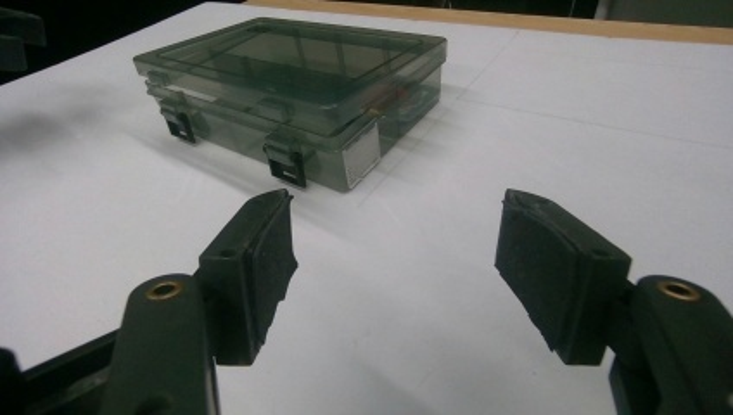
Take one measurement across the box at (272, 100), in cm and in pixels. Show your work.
True span ≈ 20.9 cm
Edge pixels: (148, 87), (421, 117)
Apparent span = sqrt((421 - 148)^2 + (117 - 87)^2) = 275 px
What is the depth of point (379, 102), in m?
0.221
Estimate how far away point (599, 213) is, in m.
0.194
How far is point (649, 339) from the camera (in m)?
0.060
